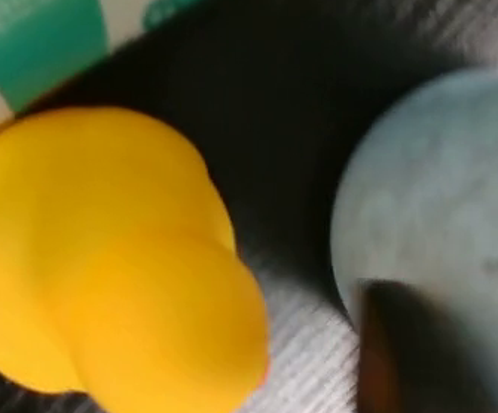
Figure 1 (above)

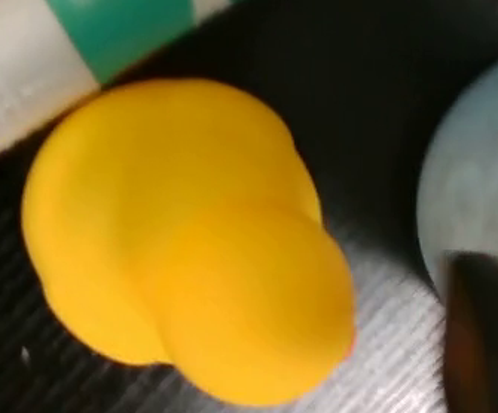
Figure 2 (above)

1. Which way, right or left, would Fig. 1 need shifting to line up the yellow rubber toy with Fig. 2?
Right
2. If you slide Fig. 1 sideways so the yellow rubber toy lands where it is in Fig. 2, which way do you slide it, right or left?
Right
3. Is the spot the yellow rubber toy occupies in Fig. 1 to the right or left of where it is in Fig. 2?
Left
